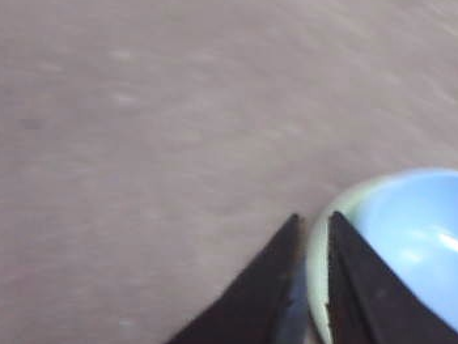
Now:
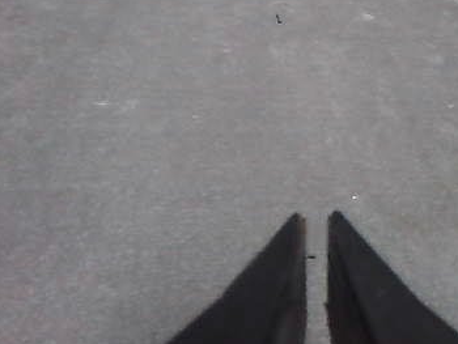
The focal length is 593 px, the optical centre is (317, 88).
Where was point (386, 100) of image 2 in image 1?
[146, 201]
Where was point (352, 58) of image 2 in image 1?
[109, 158]
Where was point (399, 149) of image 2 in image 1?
[161, 258]
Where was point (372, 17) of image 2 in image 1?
[127, 99]
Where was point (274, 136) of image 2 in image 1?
[37, 281]
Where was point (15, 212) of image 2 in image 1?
out of view
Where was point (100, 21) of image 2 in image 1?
out of view
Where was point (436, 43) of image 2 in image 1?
[189, 118]
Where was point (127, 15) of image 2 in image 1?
out of view
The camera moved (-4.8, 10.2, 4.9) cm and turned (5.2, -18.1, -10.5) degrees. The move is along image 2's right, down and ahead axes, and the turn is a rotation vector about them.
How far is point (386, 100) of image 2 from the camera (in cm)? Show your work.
In image 1: (146, 201)
Lens distortion: small
Without the rotation = (146, 201) rotated by (-5.2, 18.1, 10.5) degrees = (314, 236)
Disparity in y = 236 - 100 = 136 px
Pixels from centre = 236 - 88 = 148 px
Depth = (focal length * move down - pixels from centre * move ahead) / disparity = (593 * 10.2 - 148 * 4.9) / 136 = (6048.6 - 725.2) / 136 = 5323.4 / 136 = 39.1 cm
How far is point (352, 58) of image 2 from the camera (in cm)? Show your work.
In image 1: (109, 158)
Lens distortion: small
Without the rotation = (109, 158) rotated by (-5.2, 18.1, 10.5) degrees = (289, 187)
Disparity in y = 187 - 58 = 129 px
Pixels from centre = 187 - 88 = 99 px
Depth = (focal length * move down - pixels from centre * move ahead) / disparity = (593 * 10.2 - 99 * 4.9) / 129 = (6048.6 - 485.1) / 129 = 5563.5 / 129 = 43.1 cm
